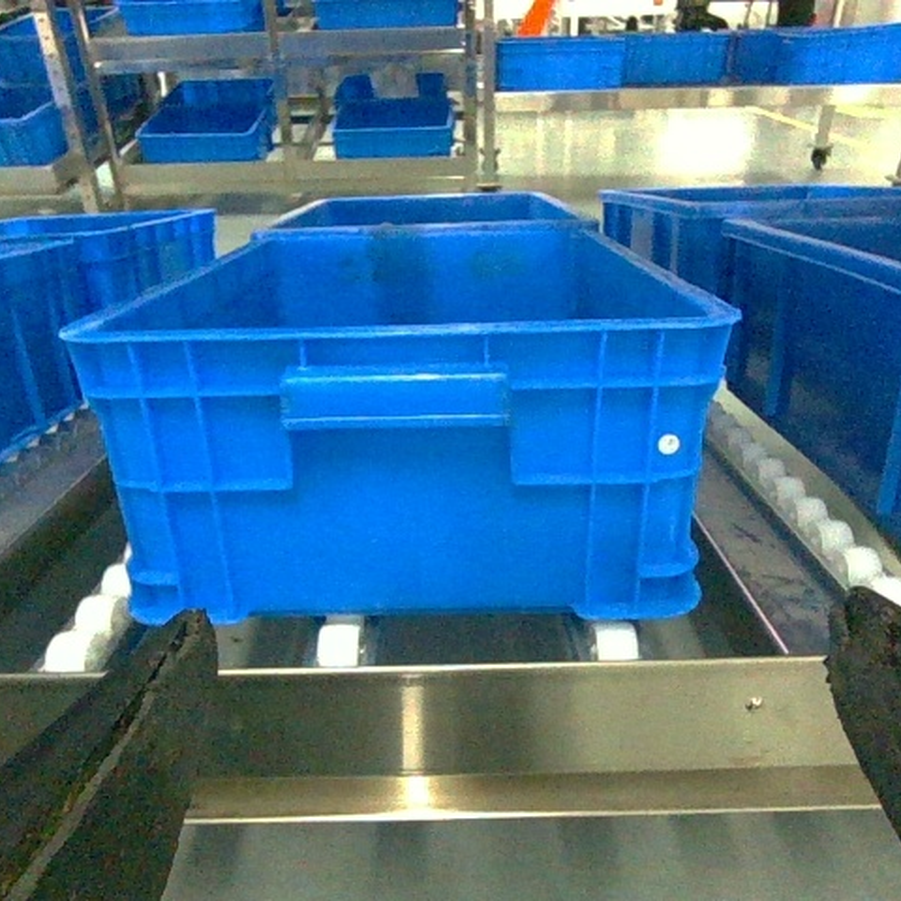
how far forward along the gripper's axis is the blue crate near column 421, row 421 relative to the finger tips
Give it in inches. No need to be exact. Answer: Around 9 inches.
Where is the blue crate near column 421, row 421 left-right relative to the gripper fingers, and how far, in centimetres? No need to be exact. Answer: 2 centimetres to the left.
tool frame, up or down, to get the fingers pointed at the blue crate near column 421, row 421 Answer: Down.
